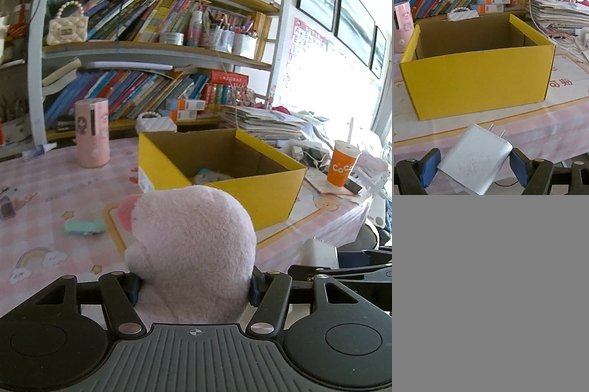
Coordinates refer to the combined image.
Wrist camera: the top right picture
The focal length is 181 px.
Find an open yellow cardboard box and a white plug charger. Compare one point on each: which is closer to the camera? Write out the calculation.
Open yellow cardboard box: pixel (478, 86), depth ≈ 28.0 cm
White plug charger: pixel (475, 160), depth ≈ 12.2 cm
Compare the depths: 12.2 < 28.0
Closer to the camera: white plug charger
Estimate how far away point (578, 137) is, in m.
0.338
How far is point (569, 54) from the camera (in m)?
0.475
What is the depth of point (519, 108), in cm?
32.0
